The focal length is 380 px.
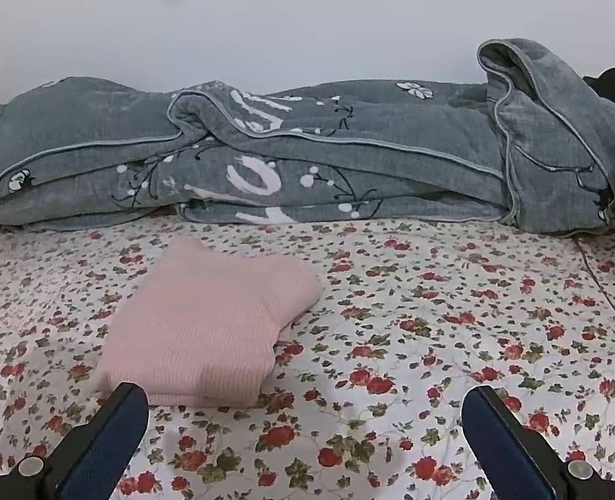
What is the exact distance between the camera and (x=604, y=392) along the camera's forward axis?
0.262 m

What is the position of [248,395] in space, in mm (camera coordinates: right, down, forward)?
(-47, 114, 280)

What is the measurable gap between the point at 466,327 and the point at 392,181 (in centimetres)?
32.2

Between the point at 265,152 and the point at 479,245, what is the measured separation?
0.395 m

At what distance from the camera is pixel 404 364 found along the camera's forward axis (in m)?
0.341

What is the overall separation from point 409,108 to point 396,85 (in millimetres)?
163

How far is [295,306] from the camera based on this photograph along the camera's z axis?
0.392m

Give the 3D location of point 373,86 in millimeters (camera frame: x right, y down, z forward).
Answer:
(152, -384, 813)

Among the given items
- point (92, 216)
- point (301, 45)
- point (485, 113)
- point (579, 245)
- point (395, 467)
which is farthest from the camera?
point (301, 45)

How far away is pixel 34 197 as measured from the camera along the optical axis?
63.8cm

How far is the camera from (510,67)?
23.66 inches

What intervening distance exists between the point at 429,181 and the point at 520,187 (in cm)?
16.8

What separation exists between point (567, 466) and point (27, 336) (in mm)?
561

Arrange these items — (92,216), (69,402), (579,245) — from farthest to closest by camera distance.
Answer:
(92,216) > (579,245) > (69,402)

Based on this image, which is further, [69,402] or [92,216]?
[92,216]

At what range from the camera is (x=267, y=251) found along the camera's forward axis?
58.4 centimetres

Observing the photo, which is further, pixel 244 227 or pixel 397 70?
pixel 397 70

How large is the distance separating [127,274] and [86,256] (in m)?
0.132

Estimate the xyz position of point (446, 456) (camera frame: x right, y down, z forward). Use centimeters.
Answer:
(11.1, 16.0, 24.9)

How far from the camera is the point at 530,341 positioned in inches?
13.88

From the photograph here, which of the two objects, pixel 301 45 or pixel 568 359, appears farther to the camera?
pixel 301 45

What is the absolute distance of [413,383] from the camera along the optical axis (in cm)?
31.9

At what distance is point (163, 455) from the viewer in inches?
10.52
